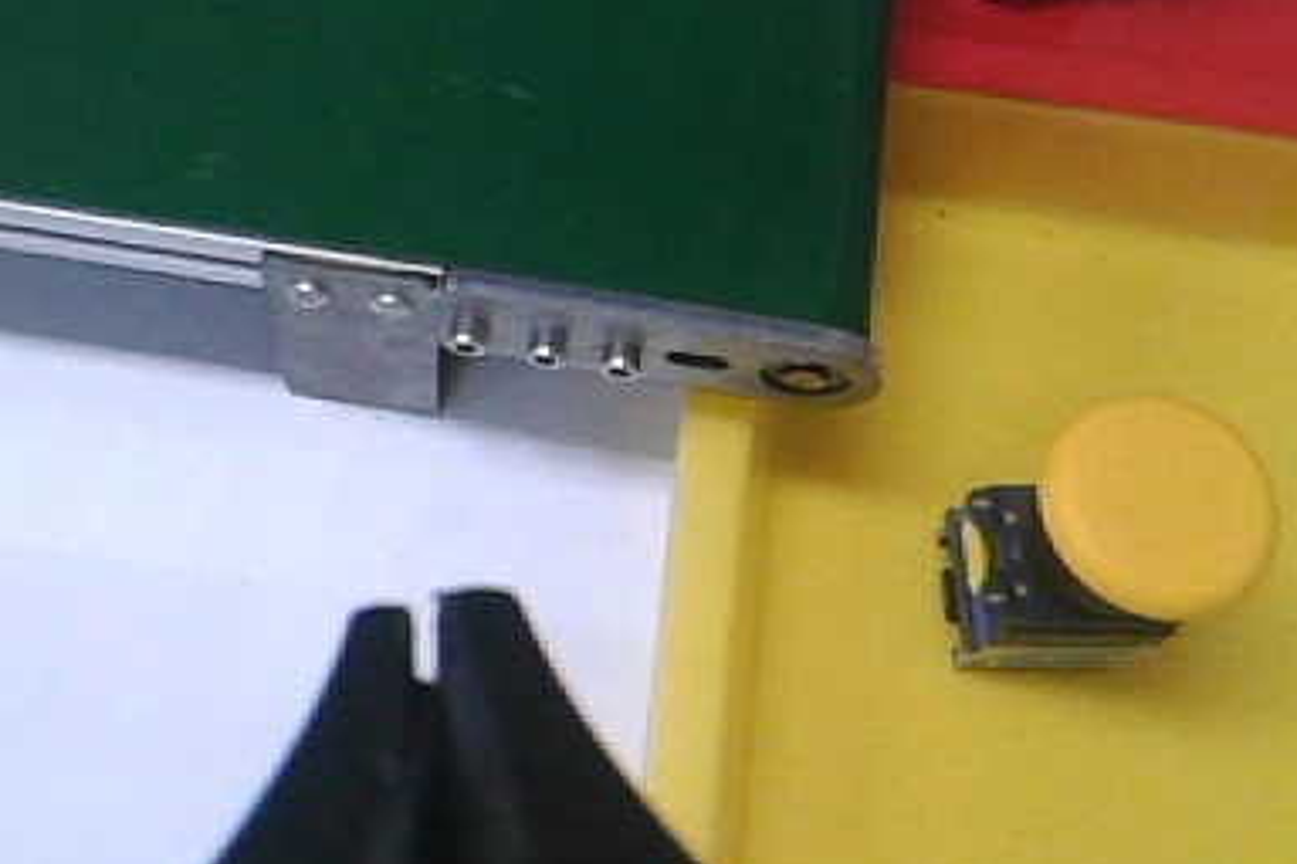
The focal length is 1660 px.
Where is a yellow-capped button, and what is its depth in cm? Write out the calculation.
Pixel: (1156, 499)
Edge pixels: (1041, 508), (1274, 508)
Apparent size = 1274 - 1041 = 233 px
Actual size ≈ 3.7 cm
Depth = focal length * actual size / apparent size = 1660 * 3.7 / 233 = 26.4 cm
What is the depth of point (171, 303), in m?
0.375
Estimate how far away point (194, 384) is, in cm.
36.8
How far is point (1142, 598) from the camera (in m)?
0.270
